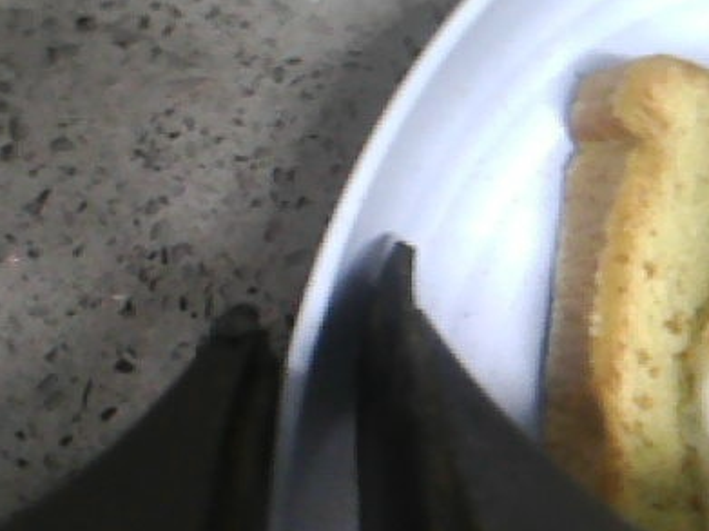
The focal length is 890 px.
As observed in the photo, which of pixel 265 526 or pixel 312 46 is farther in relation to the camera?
pixel 312 46

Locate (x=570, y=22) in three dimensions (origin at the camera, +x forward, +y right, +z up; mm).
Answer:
(137, 34, 38)

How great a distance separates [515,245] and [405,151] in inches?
1.14

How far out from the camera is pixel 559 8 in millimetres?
134

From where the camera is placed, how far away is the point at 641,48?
0.145 metres

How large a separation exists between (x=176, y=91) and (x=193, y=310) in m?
0.033

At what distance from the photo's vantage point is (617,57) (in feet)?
0.470

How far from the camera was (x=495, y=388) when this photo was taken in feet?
0.465

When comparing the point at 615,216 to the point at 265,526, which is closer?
the point at 265,526

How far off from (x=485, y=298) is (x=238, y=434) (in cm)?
5.8

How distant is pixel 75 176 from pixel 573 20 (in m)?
0.080

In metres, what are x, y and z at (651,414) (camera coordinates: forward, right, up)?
(0.127, 0.041, -0.020)

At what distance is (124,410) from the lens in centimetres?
12.9

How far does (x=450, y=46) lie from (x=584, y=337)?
48 millimetres

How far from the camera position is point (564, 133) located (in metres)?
0.143

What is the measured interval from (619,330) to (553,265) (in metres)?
0.019

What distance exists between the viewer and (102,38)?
0.419 ft

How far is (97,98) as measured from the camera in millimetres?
128

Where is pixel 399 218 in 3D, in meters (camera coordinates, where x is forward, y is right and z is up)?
(0.131, 0.007, 0.007)

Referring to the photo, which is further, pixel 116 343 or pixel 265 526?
pixel 116 343

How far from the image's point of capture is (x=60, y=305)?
0.127 m
